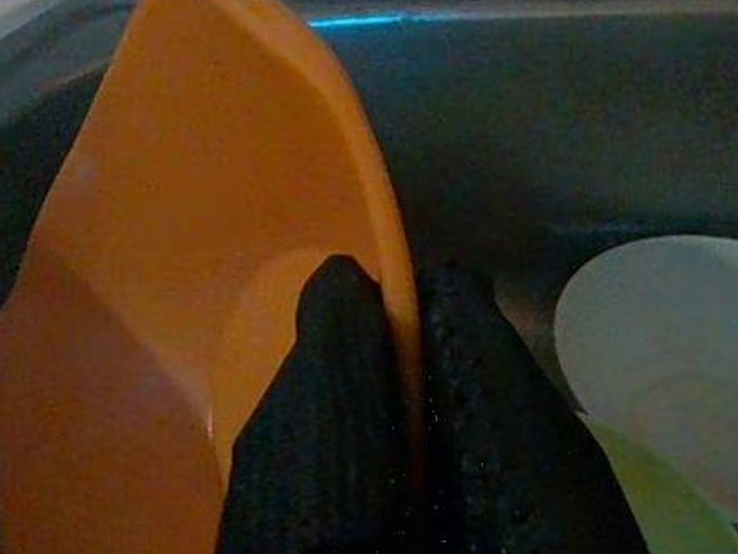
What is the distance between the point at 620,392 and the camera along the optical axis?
1.006ft

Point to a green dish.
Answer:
(681, 551)

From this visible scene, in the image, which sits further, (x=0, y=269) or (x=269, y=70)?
(x=0, y=269)

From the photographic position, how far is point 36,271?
0.736 feet

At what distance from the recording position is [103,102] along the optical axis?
189 mm

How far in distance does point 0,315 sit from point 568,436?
8.50 inches

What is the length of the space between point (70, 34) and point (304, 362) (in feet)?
0.92

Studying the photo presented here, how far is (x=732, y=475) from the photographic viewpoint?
283 mm

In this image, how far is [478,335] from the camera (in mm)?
73

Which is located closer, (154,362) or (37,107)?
(154,362)

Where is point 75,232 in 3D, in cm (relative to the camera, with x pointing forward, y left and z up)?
(21.4, 9.5, 1.4)

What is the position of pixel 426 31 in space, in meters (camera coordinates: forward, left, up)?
(0.301, -0.026, 0.111)

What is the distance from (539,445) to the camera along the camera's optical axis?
63 mm

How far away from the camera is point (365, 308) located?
80 mm

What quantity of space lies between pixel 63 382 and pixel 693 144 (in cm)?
29.5

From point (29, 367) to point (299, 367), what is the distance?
184 mm

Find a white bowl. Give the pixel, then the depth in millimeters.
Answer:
(730, 380), 313 millimeters

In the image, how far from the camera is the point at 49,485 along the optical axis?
20.7cm

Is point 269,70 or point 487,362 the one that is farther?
point 269,70
